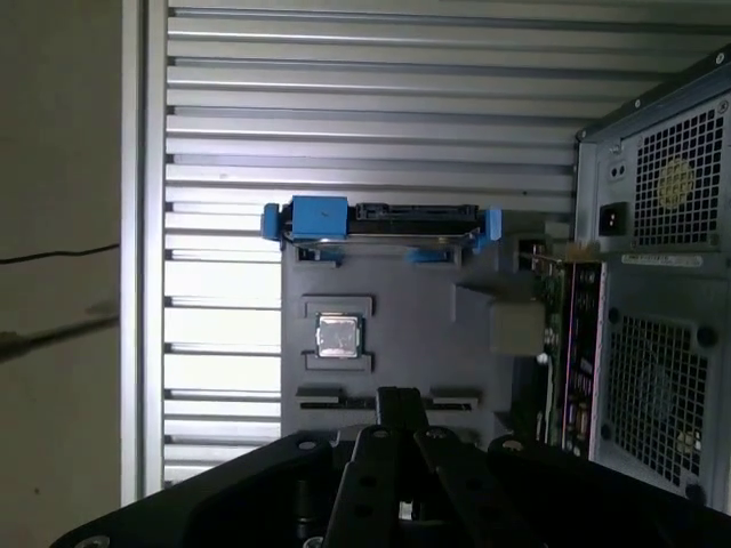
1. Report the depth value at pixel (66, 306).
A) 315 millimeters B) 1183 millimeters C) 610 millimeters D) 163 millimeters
B
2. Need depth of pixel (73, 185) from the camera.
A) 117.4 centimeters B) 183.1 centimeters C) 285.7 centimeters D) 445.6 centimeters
A
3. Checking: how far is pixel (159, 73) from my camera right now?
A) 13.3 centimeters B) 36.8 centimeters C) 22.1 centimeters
B
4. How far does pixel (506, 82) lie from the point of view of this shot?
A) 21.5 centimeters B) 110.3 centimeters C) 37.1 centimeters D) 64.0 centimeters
C
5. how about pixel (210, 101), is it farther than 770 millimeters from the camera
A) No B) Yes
A
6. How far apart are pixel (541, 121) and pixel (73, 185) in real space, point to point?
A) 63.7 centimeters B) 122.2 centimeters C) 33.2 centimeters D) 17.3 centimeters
B
